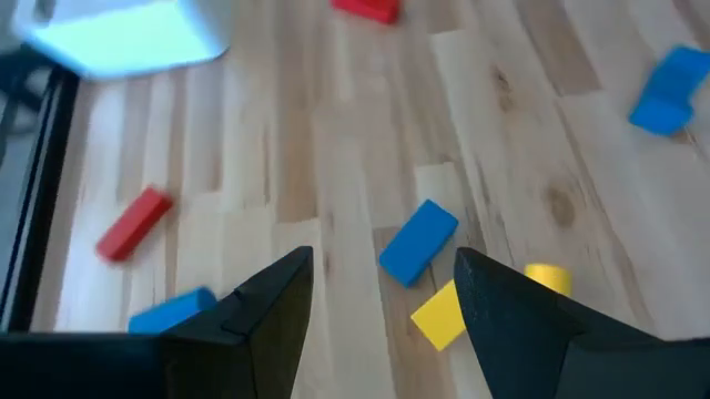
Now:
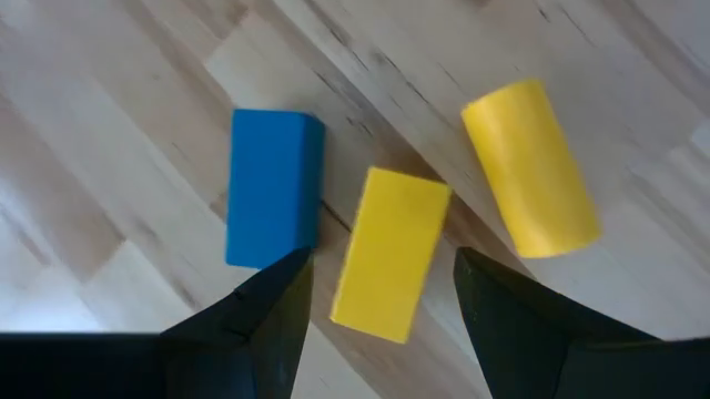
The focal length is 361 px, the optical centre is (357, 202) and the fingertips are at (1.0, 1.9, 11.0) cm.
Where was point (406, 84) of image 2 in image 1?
[505, 239]
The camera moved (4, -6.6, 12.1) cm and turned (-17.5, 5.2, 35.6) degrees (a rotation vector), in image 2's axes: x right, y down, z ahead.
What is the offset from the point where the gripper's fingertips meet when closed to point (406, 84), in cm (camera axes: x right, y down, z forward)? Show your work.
In image 1: (505, 239)
Lens distortion: small
With the camera's turn undone = (505, 239) rotated by (17.5, -5.2, -35.6) degrees = (436, 49)
Disparity in y = 49 - 84 = -35 px
Pixels from centre = 49 - 202 = -153 px
Depth = (focal length * move down - pixels from centre * move ahead) / disparity = (361 * (-6.6) - (-153) * 12.1) / (-35) = (-2382.6 - (-1851.3)) / (-35) = -531.3 / (-35) = 15.2 cm
Right of the camera = (x - centre x) * depth / focal length = (406 - 357) * 15.2 / 361 = 2.1 cm
Down from the camera = (y - centre y) * depth / focal length = (84 - 202) * 15.2 / 361 = -5.0 cm
Offset = (right, down, depth) - fingertips = (2.1, -5.0, 15.2) - (1.0, 1.9, 11.0) = (1.1, -6.9, 4.2) cm
Between the fingers? no
